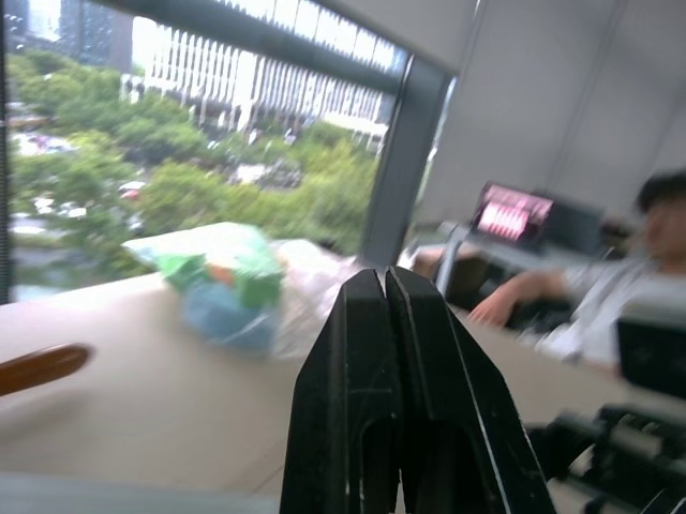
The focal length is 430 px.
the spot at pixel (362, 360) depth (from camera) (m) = 0.06
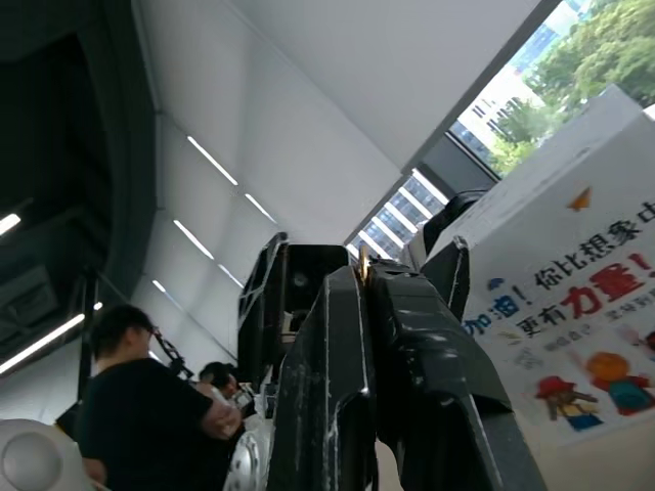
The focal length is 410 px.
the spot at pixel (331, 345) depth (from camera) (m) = 0.06
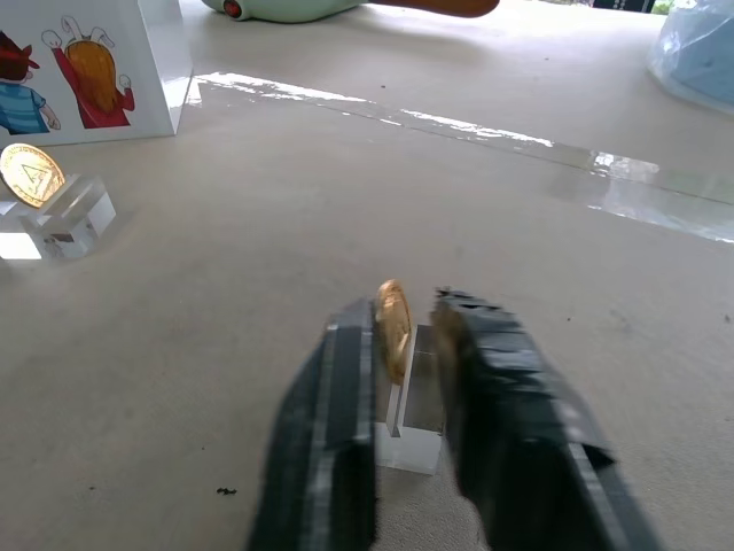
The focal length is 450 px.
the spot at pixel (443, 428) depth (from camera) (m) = 0.10
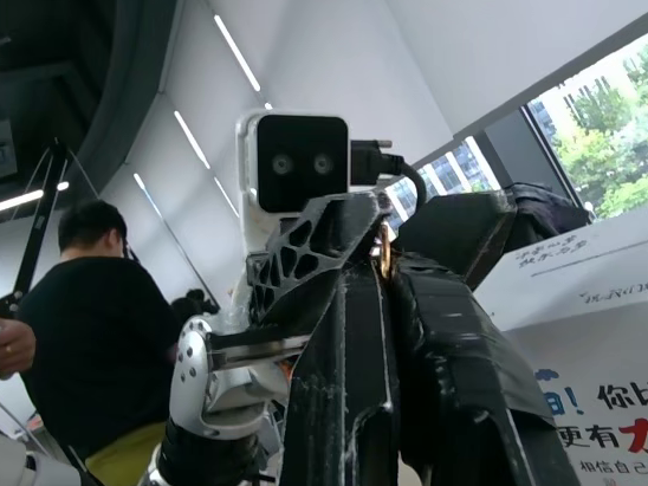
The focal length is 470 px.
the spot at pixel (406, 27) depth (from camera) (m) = 1.12
